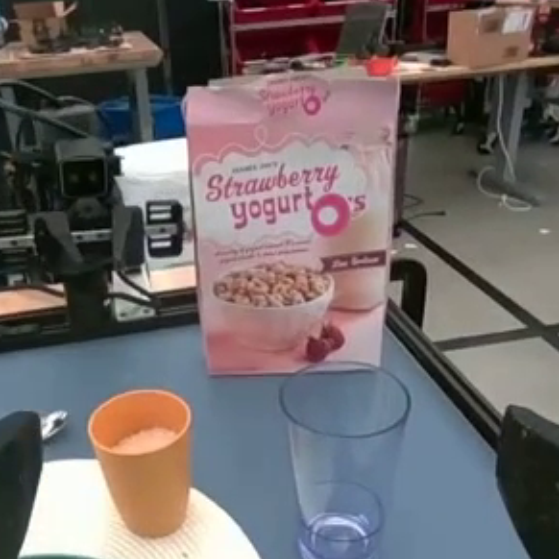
Operator: To slide the cup until it touches the dark red fruit at (x=319, y=346), which way, left or right, must the cup be pushed as seen in the image?
Robot: right
Operator: In the camera image, which way should you not move to go from the dark red fruit at (x=319, y=346) toward the cup, left or right?
Robot: right
